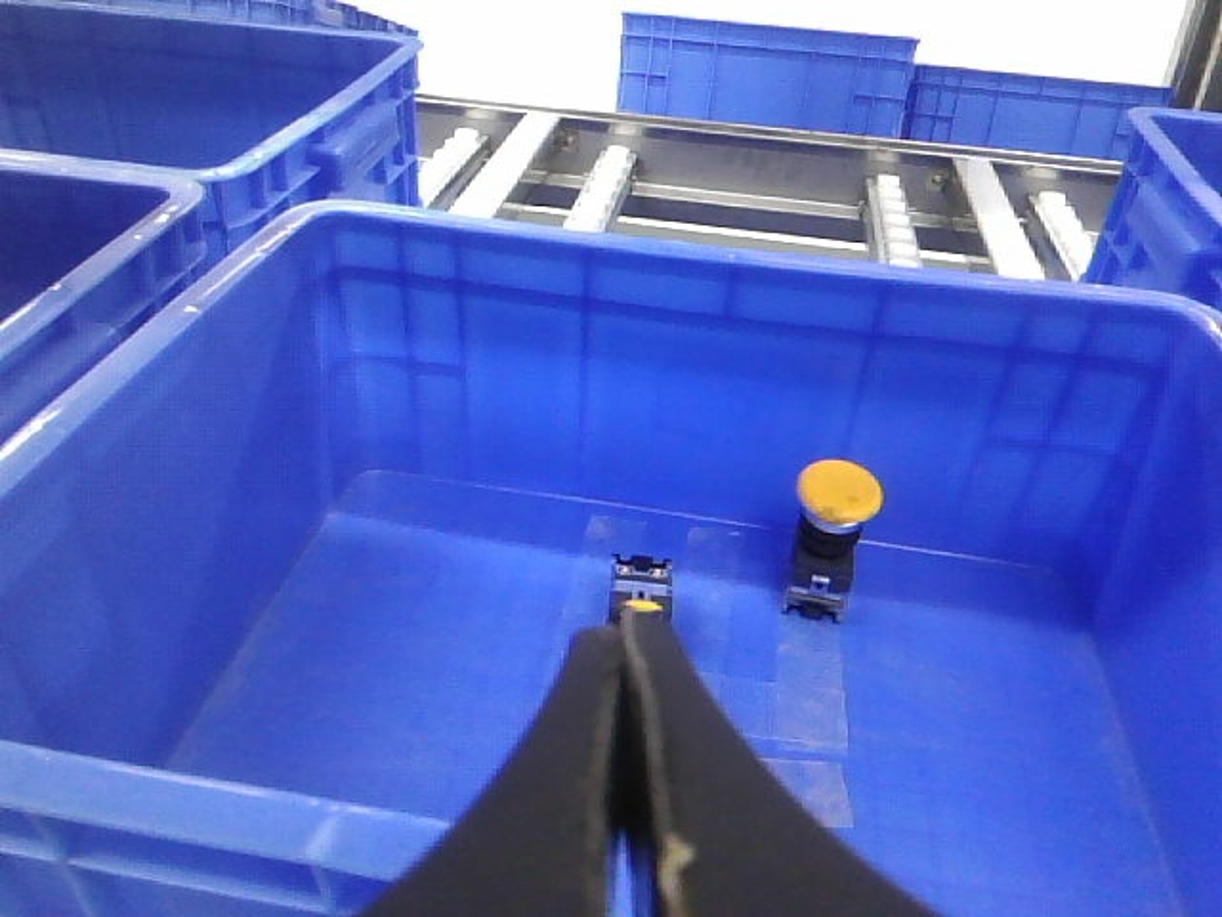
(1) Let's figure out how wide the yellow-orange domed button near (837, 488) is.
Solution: Best guess: 3.7 cm.
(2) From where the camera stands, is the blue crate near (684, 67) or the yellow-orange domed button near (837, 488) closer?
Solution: The yellow-orange domed button, by the look of it.
